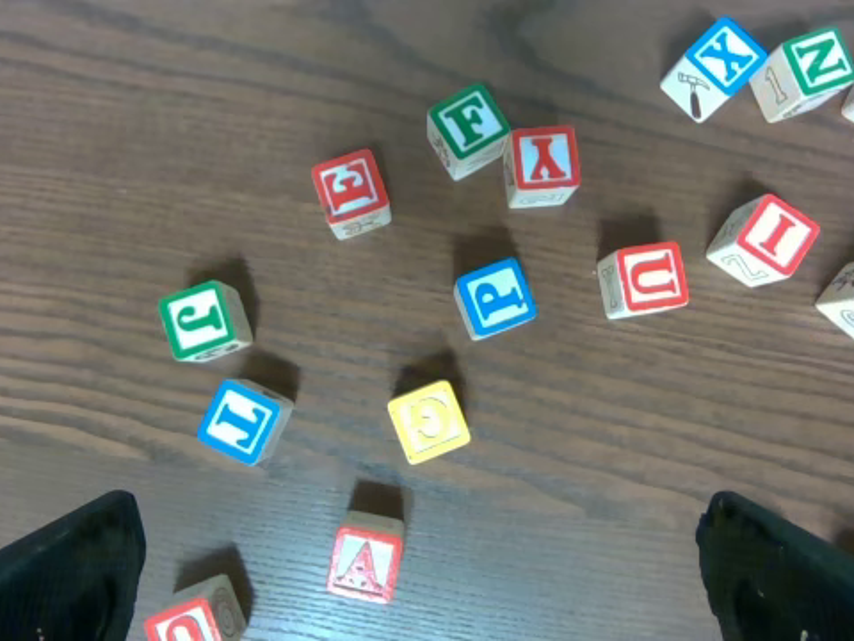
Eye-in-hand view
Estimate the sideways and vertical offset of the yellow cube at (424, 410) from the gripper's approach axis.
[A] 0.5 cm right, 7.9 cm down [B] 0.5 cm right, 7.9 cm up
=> A
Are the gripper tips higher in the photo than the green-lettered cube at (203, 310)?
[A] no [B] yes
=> A
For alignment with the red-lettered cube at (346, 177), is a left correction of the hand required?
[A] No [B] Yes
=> B
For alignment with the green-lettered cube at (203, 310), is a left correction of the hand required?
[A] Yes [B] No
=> A
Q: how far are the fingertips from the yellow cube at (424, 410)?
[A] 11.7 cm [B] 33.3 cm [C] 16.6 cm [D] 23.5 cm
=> C
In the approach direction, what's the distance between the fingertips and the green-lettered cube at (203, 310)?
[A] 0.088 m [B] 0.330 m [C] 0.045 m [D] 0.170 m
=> D
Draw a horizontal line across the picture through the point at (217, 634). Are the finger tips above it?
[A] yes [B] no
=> A
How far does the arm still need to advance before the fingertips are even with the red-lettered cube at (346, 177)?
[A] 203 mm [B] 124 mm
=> A
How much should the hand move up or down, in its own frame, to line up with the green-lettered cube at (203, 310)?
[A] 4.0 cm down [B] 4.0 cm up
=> A
